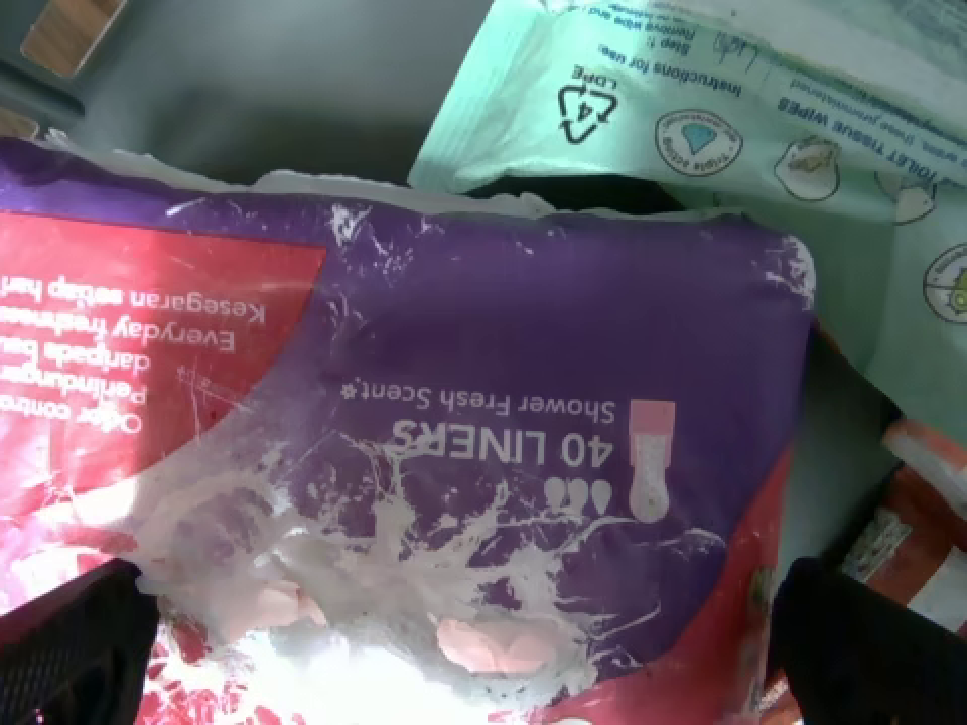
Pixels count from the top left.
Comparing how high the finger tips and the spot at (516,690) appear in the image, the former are higher.
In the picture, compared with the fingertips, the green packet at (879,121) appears higher.
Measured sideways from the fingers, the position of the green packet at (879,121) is 6.0 centimeters right.
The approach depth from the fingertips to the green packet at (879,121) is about 2.7 centimeters.
